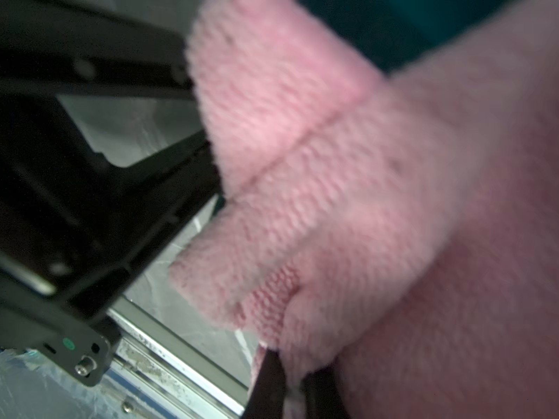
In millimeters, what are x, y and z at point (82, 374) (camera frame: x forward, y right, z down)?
(174, -143, 111)

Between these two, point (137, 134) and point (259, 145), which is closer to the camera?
point (259, 145)

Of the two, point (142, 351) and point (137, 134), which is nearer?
point (137, 134)

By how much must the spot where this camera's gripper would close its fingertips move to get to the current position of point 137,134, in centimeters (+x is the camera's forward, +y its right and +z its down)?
(2.4, -7.4, -8.5)

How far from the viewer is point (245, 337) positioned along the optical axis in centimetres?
14.2

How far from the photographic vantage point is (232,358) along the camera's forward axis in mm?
153

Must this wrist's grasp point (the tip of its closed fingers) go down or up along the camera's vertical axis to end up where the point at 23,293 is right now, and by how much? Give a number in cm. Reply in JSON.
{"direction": "up", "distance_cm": 3.2}

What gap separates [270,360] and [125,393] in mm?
193

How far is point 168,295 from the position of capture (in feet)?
0.484

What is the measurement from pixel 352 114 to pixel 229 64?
3.0 centimetres

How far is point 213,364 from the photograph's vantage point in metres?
0.160

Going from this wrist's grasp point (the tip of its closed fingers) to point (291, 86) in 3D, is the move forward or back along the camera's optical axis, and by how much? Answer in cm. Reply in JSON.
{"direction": "back", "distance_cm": 4.4}

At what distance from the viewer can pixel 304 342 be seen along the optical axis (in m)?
0.069

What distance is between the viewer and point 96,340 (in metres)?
0.165

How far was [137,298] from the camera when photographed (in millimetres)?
156

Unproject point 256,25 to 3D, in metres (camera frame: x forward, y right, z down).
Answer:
(0.050, -0.005, -0.037)

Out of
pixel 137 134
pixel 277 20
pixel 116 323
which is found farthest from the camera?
pixel 116 323

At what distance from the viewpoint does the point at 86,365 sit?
0.172m

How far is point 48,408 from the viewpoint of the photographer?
8.62 inches

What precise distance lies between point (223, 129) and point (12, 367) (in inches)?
11.71

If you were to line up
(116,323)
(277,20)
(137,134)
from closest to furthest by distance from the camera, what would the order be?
(277,20) → (137,134) → (116,323)

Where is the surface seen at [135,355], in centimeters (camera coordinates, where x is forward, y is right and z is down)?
(17.6, -10.6, 10.0)

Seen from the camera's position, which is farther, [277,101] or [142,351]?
[142,351]

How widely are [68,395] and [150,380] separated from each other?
91 mm

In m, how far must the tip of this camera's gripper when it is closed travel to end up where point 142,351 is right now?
0.135

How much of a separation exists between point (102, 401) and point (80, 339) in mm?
76
